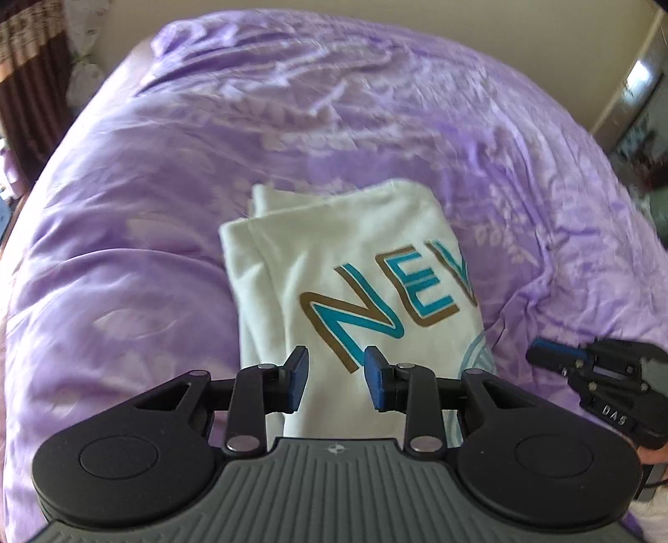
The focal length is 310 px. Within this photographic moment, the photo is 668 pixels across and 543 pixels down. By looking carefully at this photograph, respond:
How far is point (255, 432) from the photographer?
0.209ft

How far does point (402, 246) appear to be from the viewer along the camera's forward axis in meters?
0.316

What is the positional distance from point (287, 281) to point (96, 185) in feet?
0.768

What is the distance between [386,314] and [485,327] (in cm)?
15.1

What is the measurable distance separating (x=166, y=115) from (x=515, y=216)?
54.7 cm

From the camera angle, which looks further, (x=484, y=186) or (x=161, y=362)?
(x=484, y=186)

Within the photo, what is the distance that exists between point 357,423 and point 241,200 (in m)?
0.256

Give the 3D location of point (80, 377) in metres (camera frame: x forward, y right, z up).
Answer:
(0.149, -0.172, -0.067)

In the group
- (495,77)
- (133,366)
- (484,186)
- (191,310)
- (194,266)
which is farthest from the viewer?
(495,77)

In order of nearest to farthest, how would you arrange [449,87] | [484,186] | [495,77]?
[484,186], [449,87], [495,77]

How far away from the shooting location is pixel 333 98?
0.458 meters

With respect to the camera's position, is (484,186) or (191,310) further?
(484,186)

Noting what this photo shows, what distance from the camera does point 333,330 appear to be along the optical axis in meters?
0.237

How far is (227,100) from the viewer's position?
0.369 metres

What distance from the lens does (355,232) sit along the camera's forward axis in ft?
1.029

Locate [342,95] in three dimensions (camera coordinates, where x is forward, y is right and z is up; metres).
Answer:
(0.478, 0.012, 0.321)

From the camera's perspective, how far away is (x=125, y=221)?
0.801 ft

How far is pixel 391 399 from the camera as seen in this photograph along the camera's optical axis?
0.319 ft

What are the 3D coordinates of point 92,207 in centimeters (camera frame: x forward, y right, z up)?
(23.2, -23.9, 7.0)

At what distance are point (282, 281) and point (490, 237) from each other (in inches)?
12.51

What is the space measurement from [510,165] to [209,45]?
67.1 cm

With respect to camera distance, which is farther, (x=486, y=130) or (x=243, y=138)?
(x=486, y=130)

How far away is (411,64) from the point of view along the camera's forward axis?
716 mm
